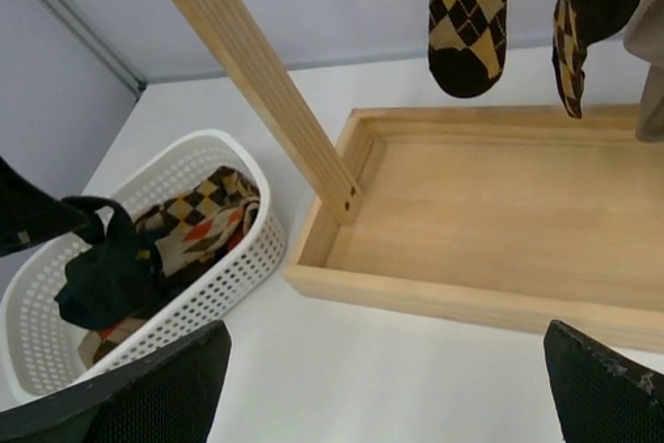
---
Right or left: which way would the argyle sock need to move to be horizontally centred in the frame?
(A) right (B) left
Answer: B
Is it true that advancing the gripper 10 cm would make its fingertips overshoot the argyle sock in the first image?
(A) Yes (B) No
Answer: B
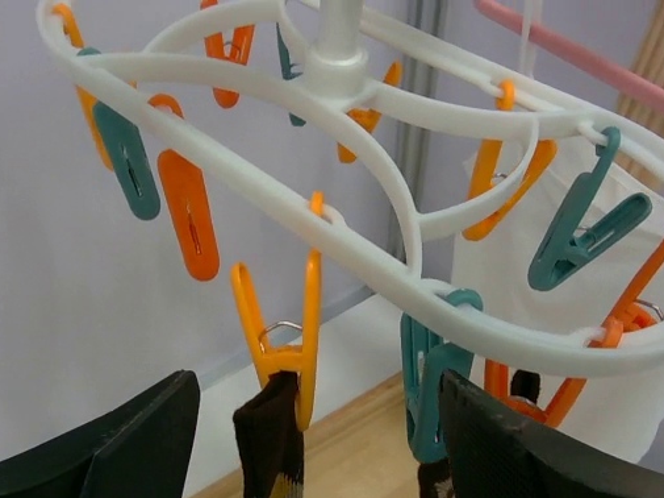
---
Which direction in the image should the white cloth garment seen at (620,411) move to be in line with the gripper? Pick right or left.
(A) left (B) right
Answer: A
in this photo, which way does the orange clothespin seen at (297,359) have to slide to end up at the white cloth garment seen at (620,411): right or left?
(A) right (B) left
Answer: A
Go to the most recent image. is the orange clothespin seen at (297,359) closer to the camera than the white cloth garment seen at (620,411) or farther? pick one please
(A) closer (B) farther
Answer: A
